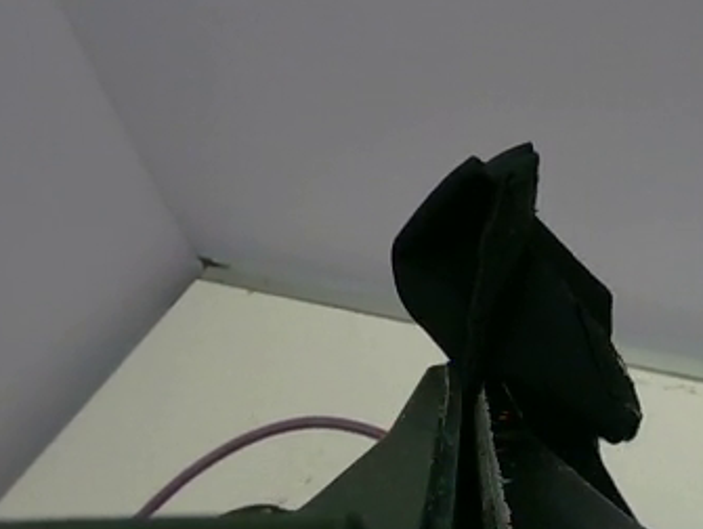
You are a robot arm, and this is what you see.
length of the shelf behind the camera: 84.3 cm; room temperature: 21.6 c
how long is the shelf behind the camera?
the shelf behind the camera is 84.3 cm long.
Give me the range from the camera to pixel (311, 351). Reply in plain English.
0.906 meters.
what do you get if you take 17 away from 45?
45 minus 17 is 28.
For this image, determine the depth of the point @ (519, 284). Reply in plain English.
Maybe 0.131 meters.
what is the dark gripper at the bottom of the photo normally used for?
it's used for grabbing and holding things so they can be picked up or moved.
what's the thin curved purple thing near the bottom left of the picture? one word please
cable
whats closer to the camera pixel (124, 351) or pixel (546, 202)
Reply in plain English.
I'd say pixel (546, 202).
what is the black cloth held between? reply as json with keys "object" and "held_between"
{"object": "black cloth", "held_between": "gripper jaws"}
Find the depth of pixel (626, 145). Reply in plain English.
About 0.640 meters.
